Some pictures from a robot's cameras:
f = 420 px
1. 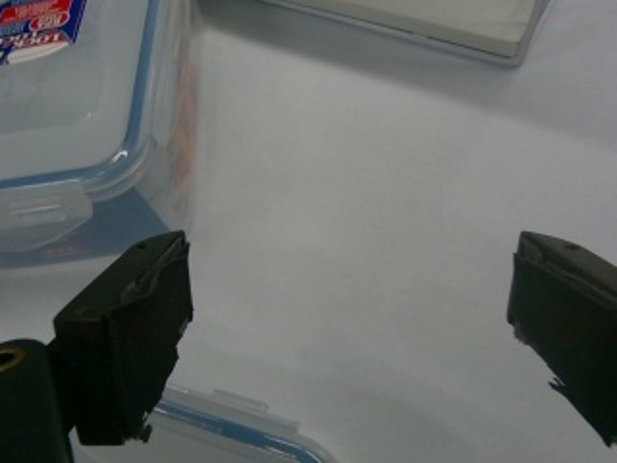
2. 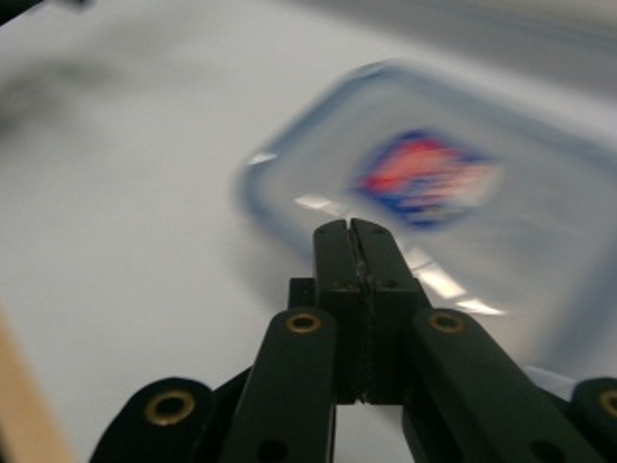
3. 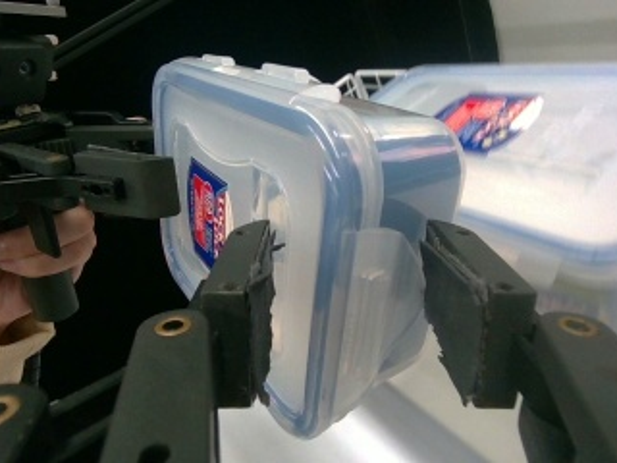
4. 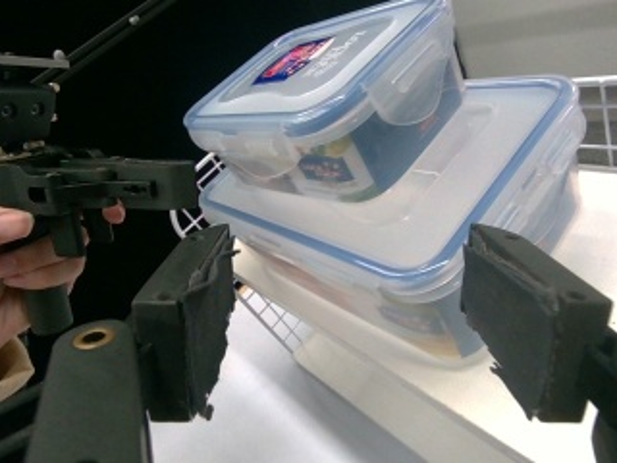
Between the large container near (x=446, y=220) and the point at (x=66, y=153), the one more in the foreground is the large container near (x=446, y=220).
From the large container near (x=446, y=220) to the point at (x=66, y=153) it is 23.4 cm.
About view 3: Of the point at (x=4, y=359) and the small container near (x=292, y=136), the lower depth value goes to the small container near (x=292, y=136).
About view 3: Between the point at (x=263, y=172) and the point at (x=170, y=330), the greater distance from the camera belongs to the point at (x=263, y=172).
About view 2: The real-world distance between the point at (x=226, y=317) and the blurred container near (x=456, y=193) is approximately 12.2 cm.
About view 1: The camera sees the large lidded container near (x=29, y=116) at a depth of 16.6 cm.
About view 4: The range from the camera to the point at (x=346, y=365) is 44.6 cm.
